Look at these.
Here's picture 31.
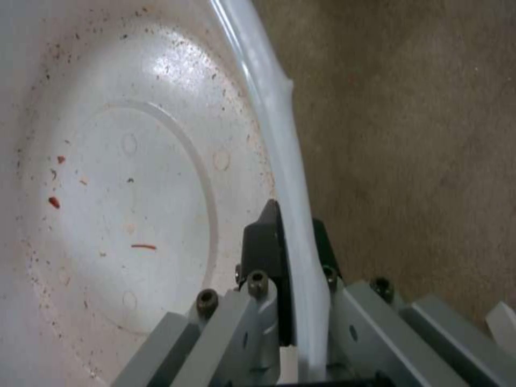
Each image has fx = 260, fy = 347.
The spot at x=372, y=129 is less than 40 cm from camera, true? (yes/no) no
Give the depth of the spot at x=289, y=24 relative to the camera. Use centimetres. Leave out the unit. 68.0
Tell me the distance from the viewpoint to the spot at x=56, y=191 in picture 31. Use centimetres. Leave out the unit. 18.1
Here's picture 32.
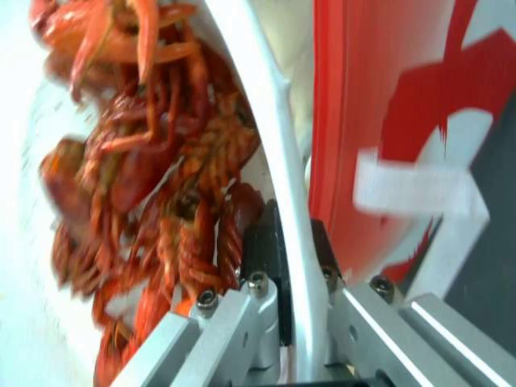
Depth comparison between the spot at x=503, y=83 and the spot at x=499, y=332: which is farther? spot at x=499, y=332
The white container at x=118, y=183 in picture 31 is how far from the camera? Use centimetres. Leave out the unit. 17.9
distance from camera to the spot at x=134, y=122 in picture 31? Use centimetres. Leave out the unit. 17.3
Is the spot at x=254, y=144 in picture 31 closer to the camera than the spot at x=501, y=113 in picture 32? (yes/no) yes
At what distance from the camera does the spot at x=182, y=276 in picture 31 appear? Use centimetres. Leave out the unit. 18.1
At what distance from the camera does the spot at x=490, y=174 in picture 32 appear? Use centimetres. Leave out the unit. 31.9
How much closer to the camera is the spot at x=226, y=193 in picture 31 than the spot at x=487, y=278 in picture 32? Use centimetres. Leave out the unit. 15.9
